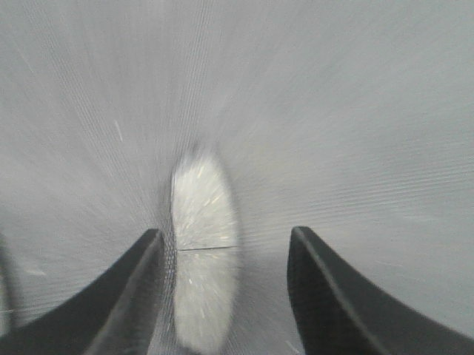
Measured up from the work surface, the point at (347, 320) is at 5.6 in.
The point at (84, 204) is 0.0 in above the work surface.
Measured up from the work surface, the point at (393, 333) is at 5.9 in.
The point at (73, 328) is 5.5 in above the work surface.
